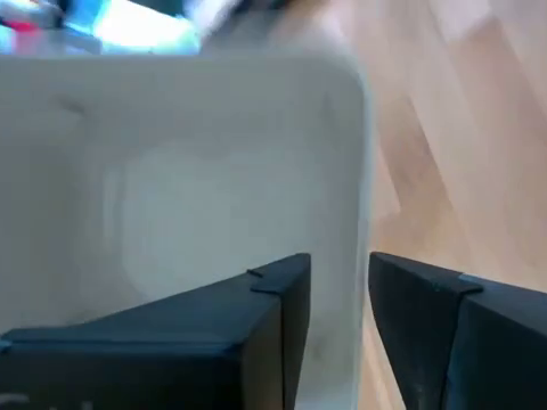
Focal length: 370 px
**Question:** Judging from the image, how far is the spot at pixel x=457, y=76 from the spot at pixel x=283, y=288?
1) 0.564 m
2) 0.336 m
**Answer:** 2

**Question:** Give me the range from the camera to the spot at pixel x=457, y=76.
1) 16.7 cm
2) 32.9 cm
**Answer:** 2

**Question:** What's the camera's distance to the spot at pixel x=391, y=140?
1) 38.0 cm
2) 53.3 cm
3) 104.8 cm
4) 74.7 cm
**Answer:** 1

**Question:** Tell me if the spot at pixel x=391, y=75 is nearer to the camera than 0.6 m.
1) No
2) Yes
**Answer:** 2

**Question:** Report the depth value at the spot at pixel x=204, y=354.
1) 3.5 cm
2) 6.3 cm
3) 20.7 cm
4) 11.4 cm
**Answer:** 1

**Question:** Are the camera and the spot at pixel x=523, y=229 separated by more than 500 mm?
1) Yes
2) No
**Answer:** 2

